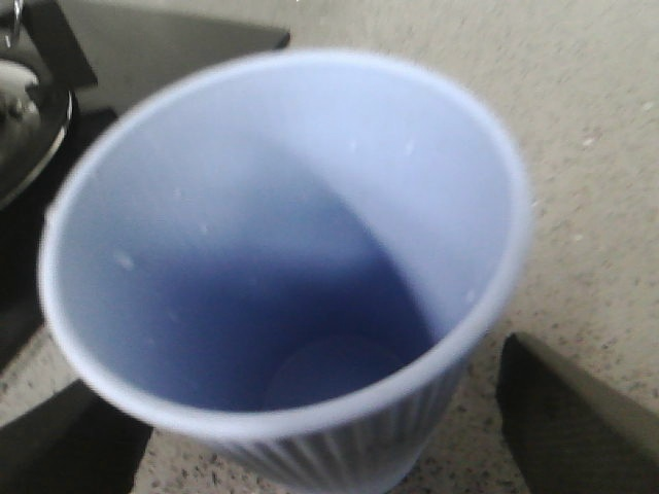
Measured from the camera, the cup at (288, 236) is 13.8 cm away.
Looking through the camera, pixel (619, 387) is about 16.6 cm away.
Pixel (392, 153) and pixel (459, 464) differ in depth, and the closer of them is pixel (392, 153).
Measured from the camera, the closer of pixel (115, 386) and pixel (228, 137) is pixel (115, 386).
Along the camera's viewing axis, pixel (587, 459) is 8.2 cm out.
The z-distance from the camera to pixel (636, 392) is 16.4 cm.
Between the cup at (288, 236) and pixel (228, 137), the distance is 3.4 cm.
